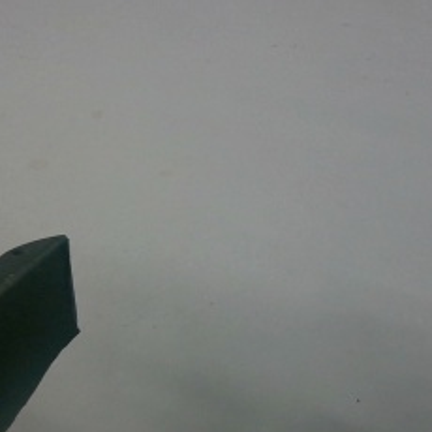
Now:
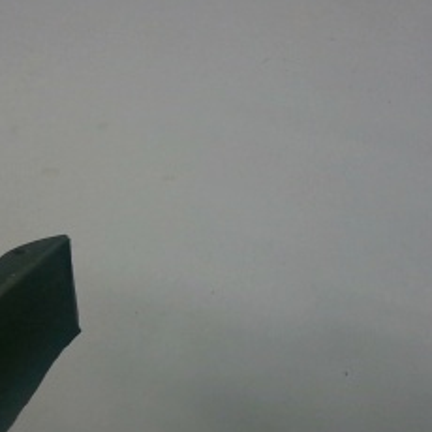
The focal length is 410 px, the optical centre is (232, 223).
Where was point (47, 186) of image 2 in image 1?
[36, 178]
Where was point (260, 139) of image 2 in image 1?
[268, 132]
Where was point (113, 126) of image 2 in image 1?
[110, 114]
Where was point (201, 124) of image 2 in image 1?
[205, 114]
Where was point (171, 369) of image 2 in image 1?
[164, 389]
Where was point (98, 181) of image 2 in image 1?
[91, 173]
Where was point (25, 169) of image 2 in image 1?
[13, 159]
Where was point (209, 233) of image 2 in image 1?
[210, 235]
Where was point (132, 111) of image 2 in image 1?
[131, 98]
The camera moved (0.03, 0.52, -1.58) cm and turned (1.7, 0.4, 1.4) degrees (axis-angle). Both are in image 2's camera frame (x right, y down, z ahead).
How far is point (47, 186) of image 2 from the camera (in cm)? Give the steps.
Match in image 1: (36, 178)
Lens distortion: small
With the camera's turn undone = (36, 178) rotated by (-1.7, -0.4, -1.4) degrees = (32, 195)
Disparity in x = 32 - 47 = -15 px
Pixels from centre = 32 - 232 = -200 px
Depth = (focal length × move right - pixels from centre × move ahead) / disparity = (410 × 0.03 - (-200) × (-1.58)) / (-15) = (12.3 - 316) / (-15) = -303.7 / (-15) = 20.2 cm
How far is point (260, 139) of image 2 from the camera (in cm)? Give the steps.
Match in image 1: (268, 132)
Lens distortion: small
With the camera's turn undone = (268, 132) rotated by (-1.7, -0.4, -1.4) degrees = (263, 144)
Disparity in y = 144 - 139 = 5 px, too small to triangulate
Depth ≈ 22.3 cm
